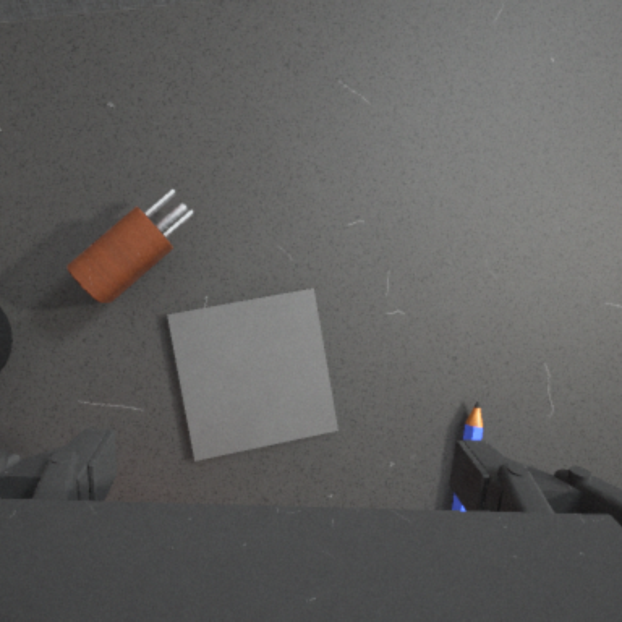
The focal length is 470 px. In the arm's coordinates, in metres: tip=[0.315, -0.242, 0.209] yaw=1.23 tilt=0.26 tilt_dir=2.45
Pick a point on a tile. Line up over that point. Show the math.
Tile: at (253, 373)
Going straight down, the gripper lands at: (250, 381)
Gap right in the image ≈ 0.001 m
Gap up in the image ≈ 0.005 m
Image right, in the arm's axes = (cos(yaw), sin(yaw)) = (cos(1.23), sin(1.23)) = (0.334, 0.942)
Image up, in the arm's axes = (-sin(yaw), cos(yaw)) = (-0.942, 0.334)
Move = gap right * image right + gap up * image up = 0.001 * (0.334, 0.942) + 0.005 * (-0.942, 0.334) = (-0.004, 0.003) m
Target = tip + move = (0.315, -0.242) + (-0.004, 0.003) = (0.311, -0.239) m
Length of the move = sqrt((-0.004)^2 + 0.003^2) = 0.005 m
Lined up before moving (within 0.02 m)? 0.005 < 0.02, so yes
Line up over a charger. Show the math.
Charger: at (127, 251)
Going straight down, the gripper lands at: (250, 381)
Gap right in the image ≈ -0.059 m
Gap up in the image ≈ 0.063 m
Image right, in the arm's axes = (cos(yaw), sin(yaw)) = (cos(1.23), sin(1.23)) = (0.334, 0.942)
Image up, in the arm's axes = (-sin(yaw), cos(yaw)) = (-0.942, 0.334)
Move = gap right * image right + gap up * image up = -0.059 * (0.334, 0.942) + 0.063 * (-0.942, 0.334) = (-0.079, -0.035) m
Target = tip + move = (0.315, -0.242) + (-0.079, -0.035) = (0.236, -0.277) m
Length of the move = sqrt((-0.079)^2 + (-0.035)^2) = 0.086 m
Lined up before moving (within 0.02 m)? 0.086 >= 0.02, so no
